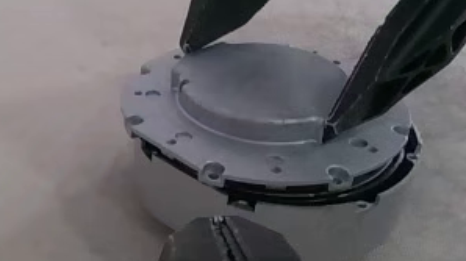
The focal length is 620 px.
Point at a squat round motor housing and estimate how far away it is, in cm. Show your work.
Pixel: (224, 119)
Edges: (123, 105), (405, 187)
Span in the image = sqrt((405 - 123)^2 + (187 - 105)^2) = 294 px
Real span ≈ 9.0 cm
Distance = focal length * real span / span in the image = 620 * 9.0 / 294 = 19.0 cm
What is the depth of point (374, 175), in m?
0.180
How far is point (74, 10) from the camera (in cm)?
33.0
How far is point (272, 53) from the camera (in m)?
0.216
